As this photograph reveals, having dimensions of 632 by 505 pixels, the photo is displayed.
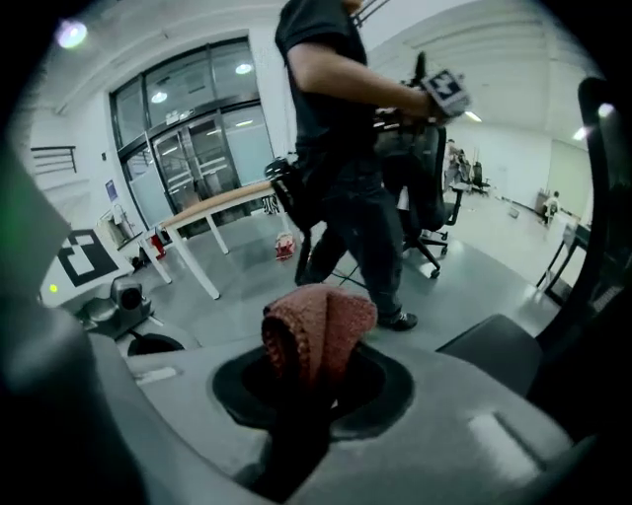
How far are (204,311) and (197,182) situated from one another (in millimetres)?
2933

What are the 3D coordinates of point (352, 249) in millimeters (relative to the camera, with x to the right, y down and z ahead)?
(106, -20, 468)

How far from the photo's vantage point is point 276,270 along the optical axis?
131.3 cm

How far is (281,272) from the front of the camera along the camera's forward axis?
4.198 feet

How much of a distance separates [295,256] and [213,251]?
1.41m

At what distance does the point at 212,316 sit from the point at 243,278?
0.43m

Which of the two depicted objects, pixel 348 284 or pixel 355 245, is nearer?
pixel 355 245

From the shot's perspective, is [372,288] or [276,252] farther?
[276,252]

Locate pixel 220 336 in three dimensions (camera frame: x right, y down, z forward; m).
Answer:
(-0.651, 0.542, 0.811)

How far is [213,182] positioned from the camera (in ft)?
8.45

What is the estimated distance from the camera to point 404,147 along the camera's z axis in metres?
0.64

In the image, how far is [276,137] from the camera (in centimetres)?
247.1

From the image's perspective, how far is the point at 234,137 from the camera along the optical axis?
2.32 meters

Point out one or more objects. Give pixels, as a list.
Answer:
- folded red cloth (318, 325)

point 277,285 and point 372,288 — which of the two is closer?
point 372,288

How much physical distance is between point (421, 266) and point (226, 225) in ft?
11.52

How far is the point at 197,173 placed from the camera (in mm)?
2365

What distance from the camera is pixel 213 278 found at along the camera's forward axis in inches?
53.56
